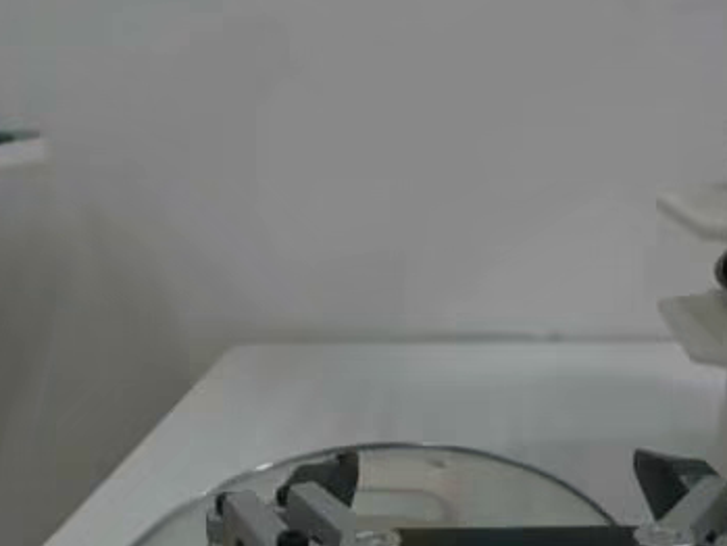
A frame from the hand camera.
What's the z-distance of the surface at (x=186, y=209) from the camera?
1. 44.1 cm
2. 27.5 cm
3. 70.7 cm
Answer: 3
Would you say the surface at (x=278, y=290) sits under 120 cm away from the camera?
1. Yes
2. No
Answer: 1
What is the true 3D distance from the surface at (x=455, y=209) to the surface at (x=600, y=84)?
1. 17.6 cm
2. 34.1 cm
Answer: 1
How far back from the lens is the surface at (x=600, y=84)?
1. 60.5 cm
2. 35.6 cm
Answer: 1
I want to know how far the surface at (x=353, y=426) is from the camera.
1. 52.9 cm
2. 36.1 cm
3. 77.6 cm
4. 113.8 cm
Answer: 1
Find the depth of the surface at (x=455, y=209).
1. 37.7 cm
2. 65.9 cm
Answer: 2
